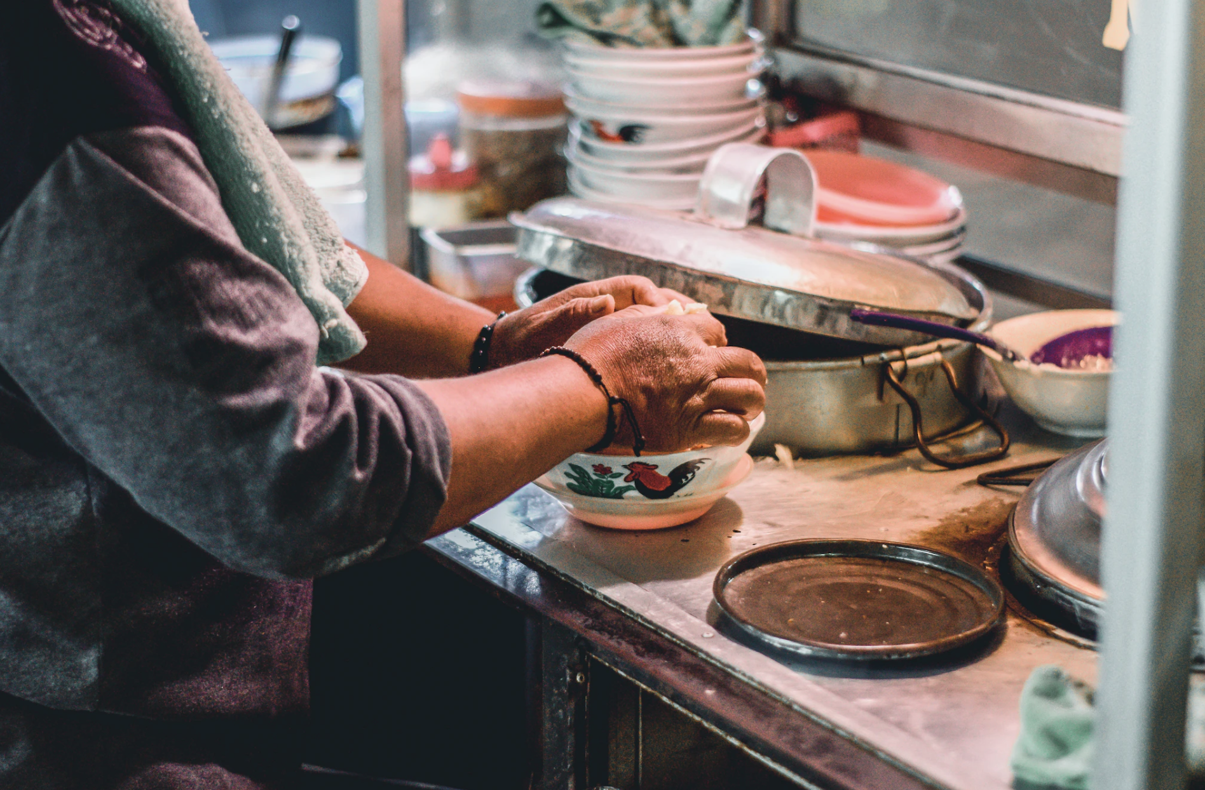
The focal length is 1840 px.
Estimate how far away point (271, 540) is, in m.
1.087
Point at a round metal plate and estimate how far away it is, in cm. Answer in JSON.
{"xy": [858, 600], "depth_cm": 125.5}
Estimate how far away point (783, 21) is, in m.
2.137
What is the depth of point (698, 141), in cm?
177.9
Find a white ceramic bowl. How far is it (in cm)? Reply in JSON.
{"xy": [648, 484], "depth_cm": 133.4}
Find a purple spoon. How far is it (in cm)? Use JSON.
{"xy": [1042, 355], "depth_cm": 157.0}
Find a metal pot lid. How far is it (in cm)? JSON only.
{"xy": [739, 267], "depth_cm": 144.2}
